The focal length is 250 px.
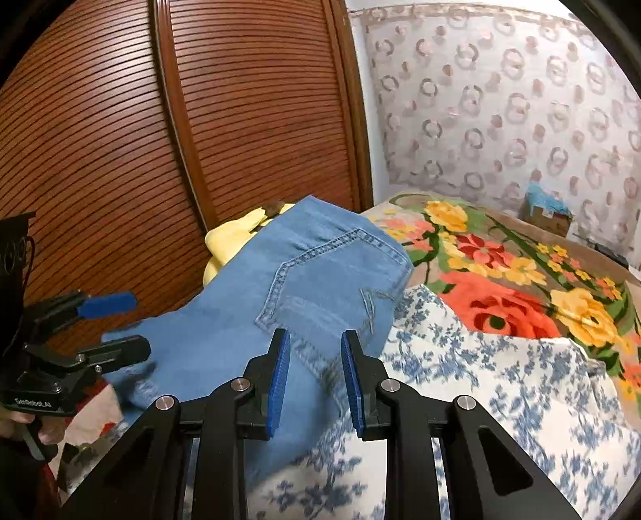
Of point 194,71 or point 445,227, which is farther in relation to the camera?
point 445,227

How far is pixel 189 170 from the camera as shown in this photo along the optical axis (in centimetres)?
59.0

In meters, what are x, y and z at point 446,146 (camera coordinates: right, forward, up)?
(0.889, 1.592, 0.814)

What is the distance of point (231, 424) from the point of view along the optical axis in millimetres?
63

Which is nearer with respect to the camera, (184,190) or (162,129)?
(162,129)

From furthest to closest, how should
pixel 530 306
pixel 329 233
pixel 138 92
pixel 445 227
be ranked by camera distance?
pixel 445 227 > pixel 530 306 > pixel 138 92 > pixel 329 233

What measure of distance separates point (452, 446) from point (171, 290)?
759mm

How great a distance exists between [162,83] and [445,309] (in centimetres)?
86.5

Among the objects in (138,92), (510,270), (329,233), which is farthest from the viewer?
(510,270)

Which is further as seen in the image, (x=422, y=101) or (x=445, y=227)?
(x=422, y=101)

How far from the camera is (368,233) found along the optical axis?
0.25 metres

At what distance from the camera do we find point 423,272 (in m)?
0.74

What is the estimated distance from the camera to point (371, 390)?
8.1 centimetres

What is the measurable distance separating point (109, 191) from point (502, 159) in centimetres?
197.4

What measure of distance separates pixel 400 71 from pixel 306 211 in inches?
74.56

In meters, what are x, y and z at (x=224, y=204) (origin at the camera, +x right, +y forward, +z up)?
(-0.270, 0.707, 0.160)

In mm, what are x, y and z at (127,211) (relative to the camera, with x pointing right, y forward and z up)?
(-467, 510, 126)

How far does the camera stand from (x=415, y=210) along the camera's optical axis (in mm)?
1076

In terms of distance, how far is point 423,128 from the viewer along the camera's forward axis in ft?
5.39

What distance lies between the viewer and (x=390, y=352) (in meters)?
0.24

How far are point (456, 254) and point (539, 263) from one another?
34.8 centimetres

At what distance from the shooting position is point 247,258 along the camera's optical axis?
221 millimetres

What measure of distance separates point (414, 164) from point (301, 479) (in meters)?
2.07
